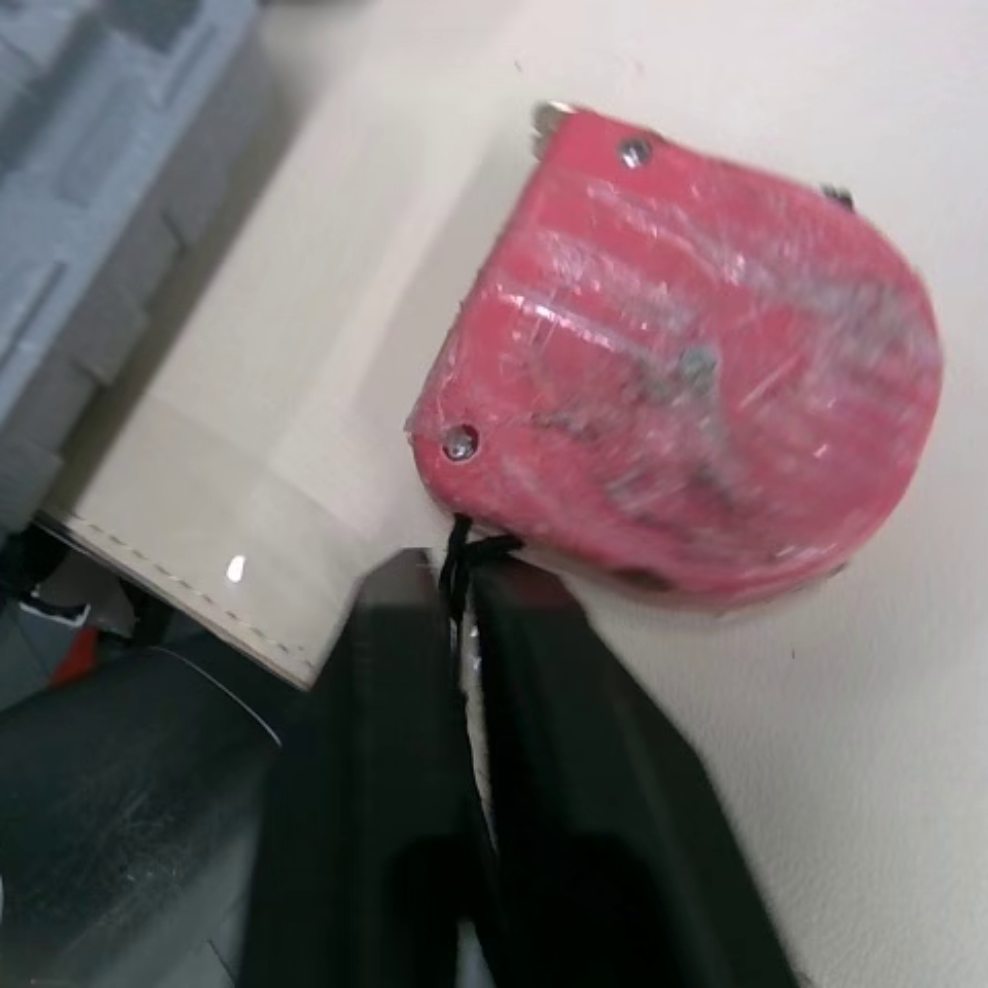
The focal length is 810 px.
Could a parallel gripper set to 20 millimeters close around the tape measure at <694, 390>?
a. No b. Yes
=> a
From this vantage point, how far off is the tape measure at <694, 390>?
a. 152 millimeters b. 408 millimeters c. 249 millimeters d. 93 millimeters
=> d
